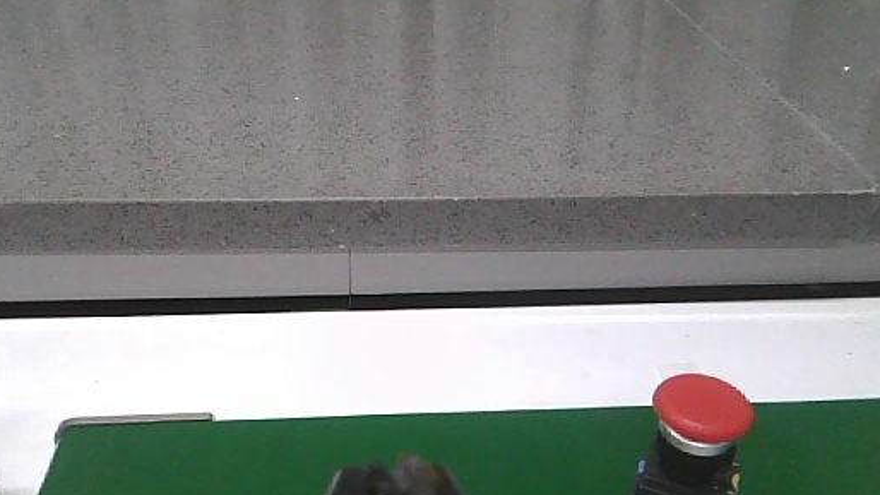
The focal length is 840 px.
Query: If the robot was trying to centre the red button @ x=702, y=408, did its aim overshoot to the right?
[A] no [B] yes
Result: [A]
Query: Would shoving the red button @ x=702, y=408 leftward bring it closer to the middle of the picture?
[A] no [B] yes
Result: [B]
